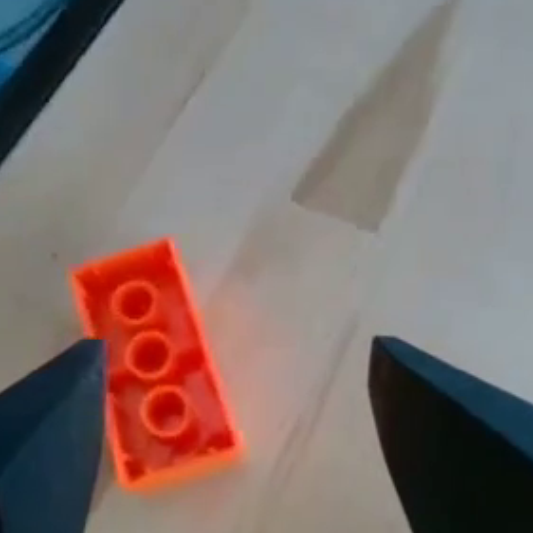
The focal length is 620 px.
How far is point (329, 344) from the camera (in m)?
0.183
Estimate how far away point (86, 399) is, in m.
0.089
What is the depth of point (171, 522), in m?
0.166
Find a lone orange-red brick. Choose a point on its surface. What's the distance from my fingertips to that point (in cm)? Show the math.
Where the fingertips would meet: at (245, 362), depth: about 10.9 cm
Lone orange-red brick: at (152, 385), depth: about 16.5 cm
Forward = object depth - fingertip depth = 16.5 - 10.9 = 5.6 cm
Right of the fingertips: about -1.9 cm
Down from the fingertips: about 1.6 cm
Distance = sqrt(forward^2 + right^2 + down^2) = sqrt(5.6^2 + (-1.9)^2 + 1.6^2) = 6.1 cm
